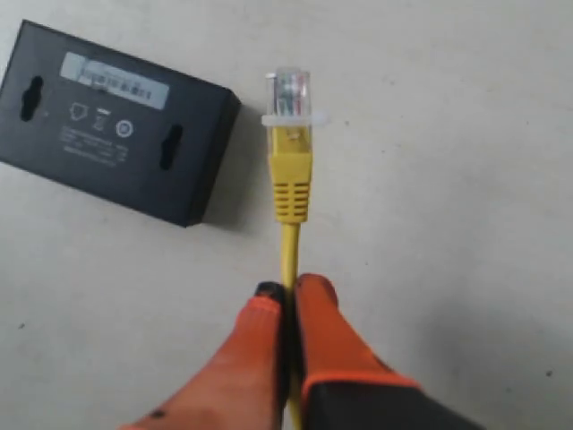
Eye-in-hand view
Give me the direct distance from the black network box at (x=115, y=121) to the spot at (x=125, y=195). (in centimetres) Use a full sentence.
The straight-line distance between the black network box at (x=115, y=121) and the spot at (x=125, y=195) is 2.7 centimetres.
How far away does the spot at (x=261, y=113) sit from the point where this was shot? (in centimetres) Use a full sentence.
The spot at (x=261, y=113) is at a depth of 18.2 centimetres.
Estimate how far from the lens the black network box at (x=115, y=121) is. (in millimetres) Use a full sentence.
The distance from the camera to the black network box at (x=115, y=121) is 160 millimetres.
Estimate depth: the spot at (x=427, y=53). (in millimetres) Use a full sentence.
The spot at (x=427, y=53) has a depth from the camera of 178 millimetres.
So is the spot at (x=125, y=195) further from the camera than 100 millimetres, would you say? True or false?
true
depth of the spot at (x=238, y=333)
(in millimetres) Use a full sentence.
Seen from the camera, the spot at (x=238, y=333) lies at a depth of 88 millimetres.
